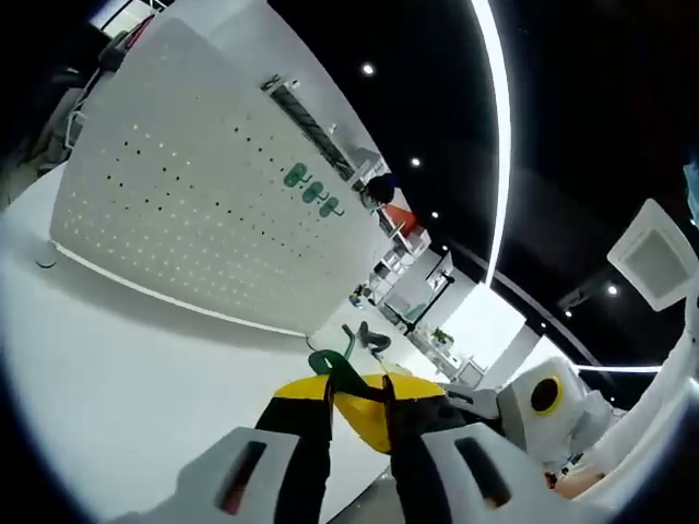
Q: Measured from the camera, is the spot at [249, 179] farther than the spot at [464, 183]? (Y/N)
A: N
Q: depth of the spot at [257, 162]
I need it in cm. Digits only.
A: 29.9
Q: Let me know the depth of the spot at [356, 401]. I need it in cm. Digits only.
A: 11.2
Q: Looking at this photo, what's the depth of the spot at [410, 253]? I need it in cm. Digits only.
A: 500.1
